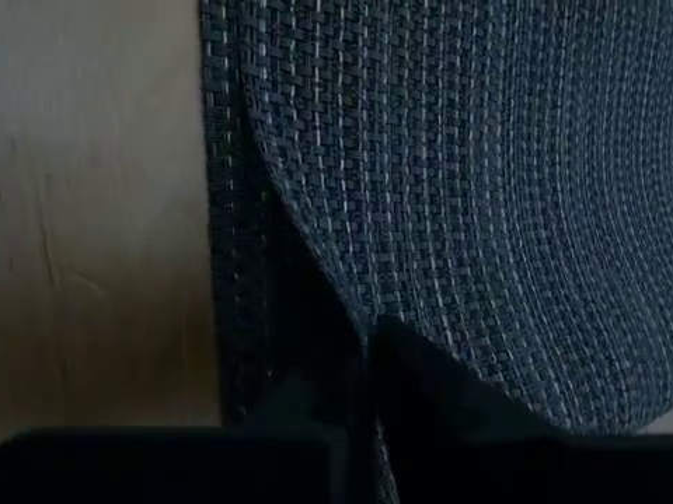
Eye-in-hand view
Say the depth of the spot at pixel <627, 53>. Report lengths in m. 0.17
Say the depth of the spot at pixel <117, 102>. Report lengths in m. 0.09
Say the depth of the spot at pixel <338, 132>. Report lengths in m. 0.11
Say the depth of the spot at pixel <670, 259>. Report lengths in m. 0.19
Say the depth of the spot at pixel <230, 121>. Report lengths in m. 0.10
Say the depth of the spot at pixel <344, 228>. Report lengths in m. 0.11
